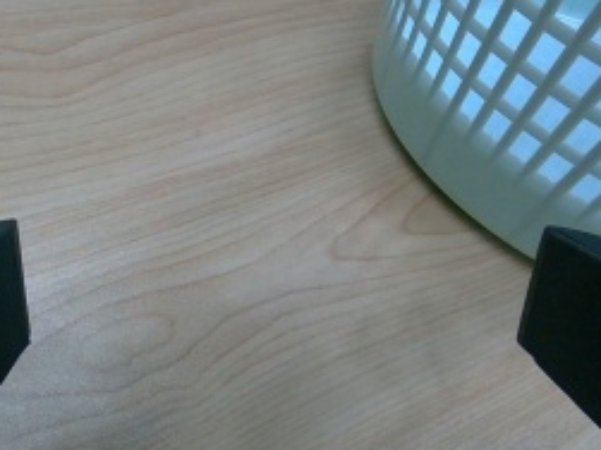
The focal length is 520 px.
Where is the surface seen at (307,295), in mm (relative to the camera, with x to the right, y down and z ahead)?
(2, 20, 149)

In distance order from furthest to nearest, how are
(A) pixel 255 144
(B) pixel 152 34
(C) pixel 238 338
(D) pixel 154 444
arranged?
(B) pixel 152 34 → (A) pixel 255 144 → (C) pixel 238 338 → (D) pixel 154 444

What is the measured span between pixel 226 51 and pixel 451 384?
0.15 m

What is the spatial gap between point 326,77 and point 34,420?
0.16 m

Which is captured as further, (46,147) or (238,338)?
(46,147)

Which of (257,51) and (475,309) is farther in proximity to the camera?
(257,51)

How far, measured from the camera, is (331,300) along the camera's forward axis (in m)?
0.15

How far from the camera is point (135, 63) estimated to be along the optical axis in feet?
0.62

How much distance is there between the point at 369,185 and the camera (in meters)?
0.18

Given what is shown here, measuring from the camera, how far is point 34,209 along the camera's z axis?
14.1 cm

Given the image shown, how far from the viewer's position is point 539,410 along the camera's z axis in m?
0.15

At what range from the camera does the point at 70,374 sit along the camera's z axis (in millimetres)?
117

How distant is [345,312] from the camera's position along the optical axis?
0.15m

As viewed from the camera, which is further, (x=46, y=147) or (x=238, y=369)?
(x=46, y=147)

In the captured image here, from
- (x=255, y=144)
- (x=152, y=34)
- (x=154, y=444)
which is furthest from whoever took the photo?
(x=152, y=34)

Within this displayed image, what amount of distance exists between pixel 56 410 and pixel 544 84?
144mm

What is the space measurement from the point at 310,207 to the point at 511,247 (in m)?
0.07

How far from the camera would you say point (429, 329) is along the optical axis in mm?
153

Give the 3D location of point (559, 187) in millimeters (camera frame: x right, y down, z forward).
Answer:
(69, -10, 152)

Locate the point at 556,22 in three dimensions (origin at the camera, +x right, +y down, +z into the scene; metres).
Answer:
(0.060, -0.049, 0.134)

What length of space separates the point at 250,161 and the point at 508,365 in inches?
3.86

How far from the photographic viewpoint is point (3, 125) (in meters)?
0.16
